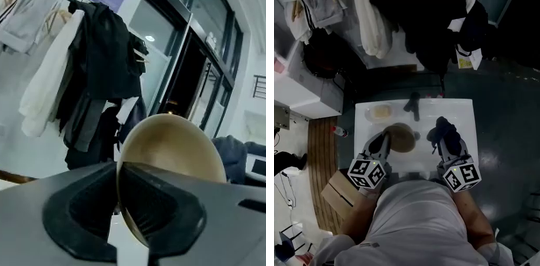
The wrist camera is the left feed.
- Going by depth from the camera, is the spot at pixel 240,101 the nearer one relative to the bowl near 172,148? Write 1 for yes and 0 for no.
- 0
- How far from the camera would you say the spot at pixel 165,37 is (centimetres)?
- 160.2 centimetres
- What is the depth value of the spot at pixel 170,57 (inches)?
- 66.2 inches
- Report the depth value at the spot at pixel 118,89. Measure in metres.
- 0.633 metres
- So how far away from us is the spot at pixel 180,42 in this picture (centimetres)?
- 159.0 centimetres
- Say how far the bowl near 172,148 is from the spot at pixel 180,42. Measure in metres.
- 2.046 metres
